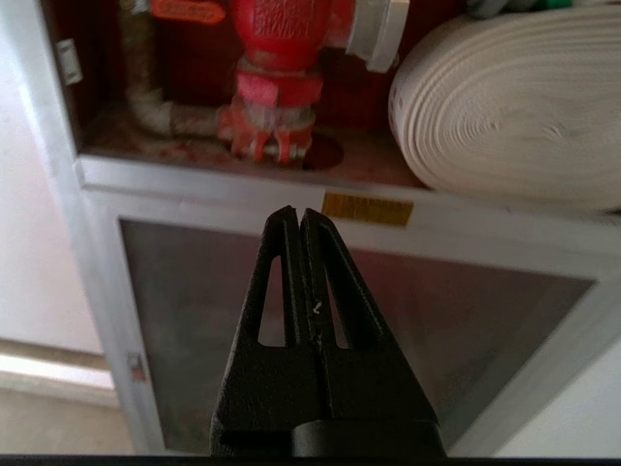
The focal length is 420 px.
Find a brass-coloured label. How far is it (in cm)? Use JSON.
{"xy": [367, 208], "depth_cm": 44.0}
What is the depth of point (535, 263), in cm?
45.8
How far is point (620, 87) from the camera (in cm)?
37.5
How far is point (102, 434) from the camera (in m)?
1.17
